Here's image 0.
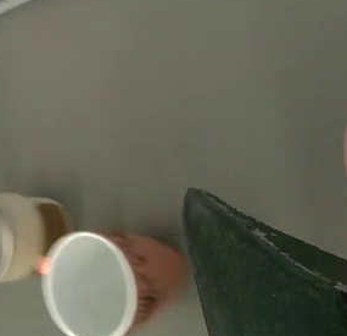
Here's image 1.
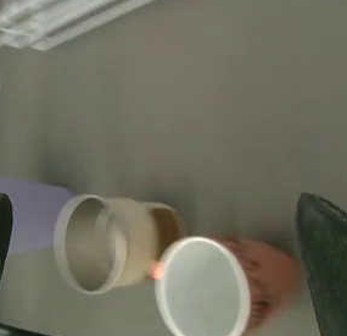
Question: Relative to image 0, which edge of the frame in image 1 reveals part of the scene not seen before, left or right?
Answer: left

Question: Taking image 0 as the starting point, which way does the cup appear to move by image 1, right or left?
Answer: right

